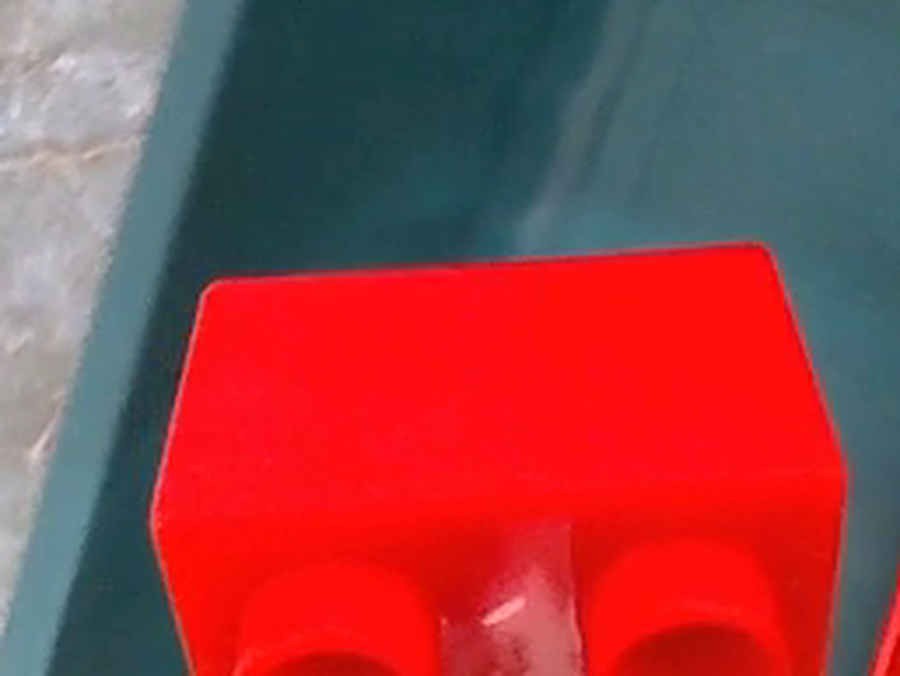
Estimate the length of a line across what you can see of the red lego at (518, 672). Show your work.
Actual span ≈ 3.2 cm
Opposite edges: (194, 672), (821, 672)
Span in pixels = 821 - 194 = 627 px
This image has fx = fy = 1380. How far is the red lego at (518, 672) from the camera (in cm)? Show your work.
Distance from the camera = focal length * actual span / span in pixels = 1380 * 3.2 / 627 = 7.0 cm
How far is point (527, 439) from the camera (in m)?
0.067
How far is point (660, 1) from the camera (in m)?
0.160
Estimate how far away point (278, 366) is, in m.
0.072
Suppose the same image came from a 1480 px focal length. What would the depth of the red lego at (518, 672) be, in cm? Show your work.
Distance from the camera = focal length * actual span / span in pixels = 1480 * 3.2 / 627 = 7.6 cm
